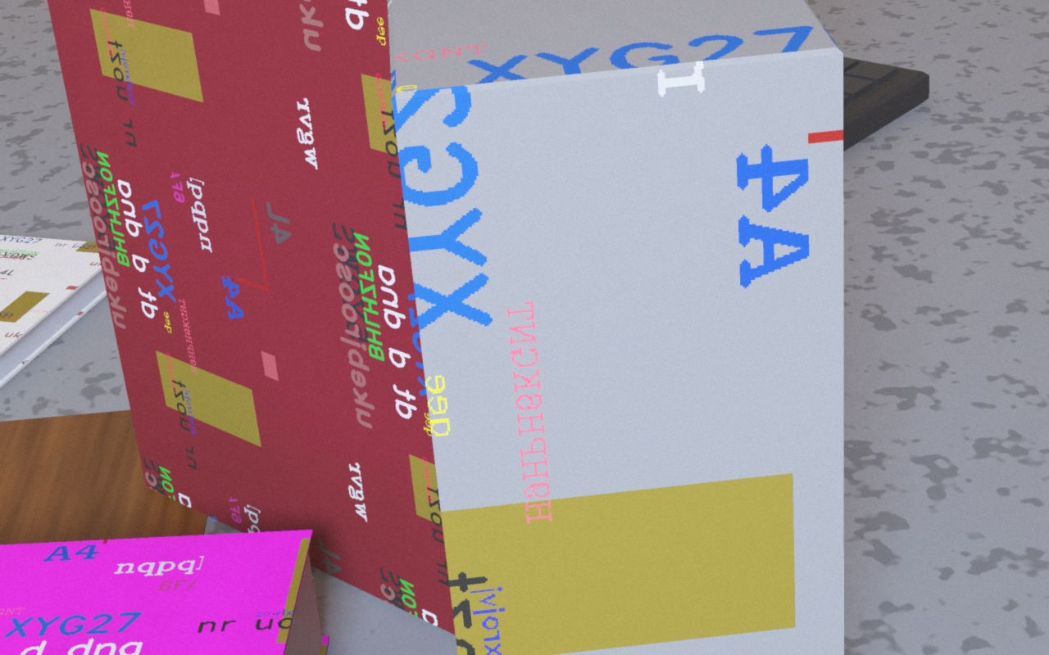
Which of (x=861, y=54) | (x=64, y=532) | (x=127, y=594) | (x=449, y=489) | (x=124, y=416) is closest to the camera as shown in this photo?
(x=449, y=489)

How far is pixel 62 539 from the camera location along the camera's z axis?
1.772 ft

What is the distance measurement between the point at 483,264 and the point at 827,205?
2.14 inches

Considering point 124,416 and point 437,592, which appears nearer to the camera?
point 437,592

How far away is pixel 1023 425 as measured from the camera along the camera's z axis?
1.822ft

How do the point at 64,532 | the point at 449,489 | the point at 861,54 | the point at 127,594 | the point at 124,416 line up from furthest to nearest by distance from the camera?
the point at 861,54 > the point at 124,416 > the point at 64,532 > the point at 127,594 > the point at 449,489

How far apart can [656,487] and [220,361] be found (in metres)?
0.218

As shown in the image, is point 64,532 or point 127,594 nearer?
point 127,594

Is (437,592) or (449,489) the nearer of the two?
(449,489)

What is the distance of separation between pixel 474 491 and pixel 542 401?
0.020m

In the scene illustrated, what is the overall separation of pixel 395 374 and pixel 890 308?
0.232 meters

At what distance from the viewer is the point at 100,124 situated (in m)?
0.499

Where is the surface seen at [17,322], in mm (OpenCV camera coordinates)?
(-174, -2, 644)

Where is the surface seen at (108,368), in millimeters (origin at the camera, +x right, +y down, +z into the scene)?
(-140, 14, 634)

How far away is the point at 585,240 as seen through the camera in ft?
0.960

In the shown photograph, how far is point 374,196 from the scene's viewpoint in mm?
433

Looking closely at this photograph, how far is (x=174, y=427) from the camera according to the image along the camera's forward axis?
536 mm

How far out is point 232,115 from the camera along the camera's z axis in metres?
0.458

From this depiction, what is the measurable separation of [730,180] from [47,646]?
0.227 m

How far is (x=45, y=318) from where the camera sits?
0.650 metres

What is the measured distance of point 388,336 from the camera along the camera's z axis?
45.1cm

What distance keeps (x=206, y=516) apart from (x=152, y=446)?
0.085ft

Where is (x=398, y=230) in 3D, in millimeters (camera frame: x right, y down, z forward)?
(-29, -22, 433)
